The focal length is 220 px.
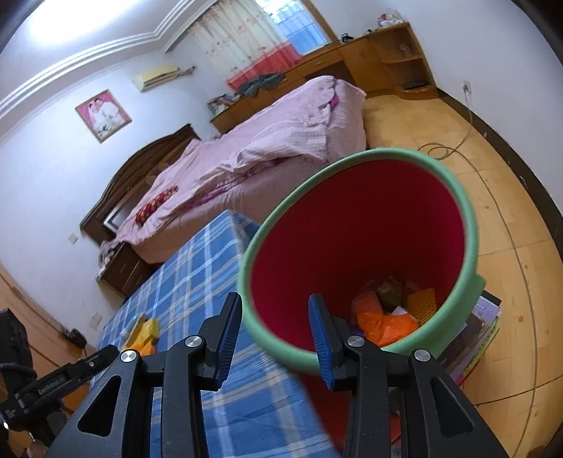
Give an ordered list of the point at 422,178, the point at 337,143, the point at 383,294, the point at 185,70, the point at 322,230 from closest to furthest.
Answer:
the point at 422,178 < the point at 322,230 < the point at 383,294 < the point at 337,143 < the point at 185,70

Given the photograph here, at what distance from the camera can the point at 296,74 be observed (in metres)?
2.457

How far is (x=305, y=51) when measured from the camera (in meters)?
2.523

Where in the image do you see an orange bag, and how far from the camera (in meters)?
(385, 324), 0.284 meters

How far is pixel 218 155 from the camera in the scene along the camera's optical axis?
1515 mm

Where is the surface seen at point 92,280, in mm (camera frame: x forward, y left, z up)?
(1553, 1827, -468)

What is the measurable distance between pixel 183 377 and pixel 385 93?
3.001 metres

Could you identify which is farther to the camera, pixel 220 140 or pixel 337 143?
pixel 220 140

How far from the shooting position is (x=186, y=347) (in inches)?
2.70

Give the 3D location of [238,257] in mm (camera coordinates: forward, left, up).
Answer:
(315, 61, -40)

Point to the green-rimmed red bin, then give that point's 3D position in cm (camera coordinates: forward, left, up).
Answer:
(460, 196), at (14.2, -15.0, 3.0)

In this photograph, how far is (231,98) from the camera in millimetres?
3206

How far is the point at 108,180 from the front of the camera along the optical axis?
1.870 metres

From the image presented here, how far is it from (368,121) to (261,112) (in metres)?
1.032

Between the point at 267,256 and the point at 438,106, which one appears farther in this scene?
the point at 438,106

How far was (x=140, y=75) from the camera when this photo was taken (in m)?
2.097

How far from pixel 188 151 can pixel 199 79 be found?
171.8 centimetres

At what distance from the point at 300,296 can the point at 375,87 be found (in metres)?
2.853

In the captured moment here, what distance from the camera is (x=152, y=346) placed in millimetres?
262
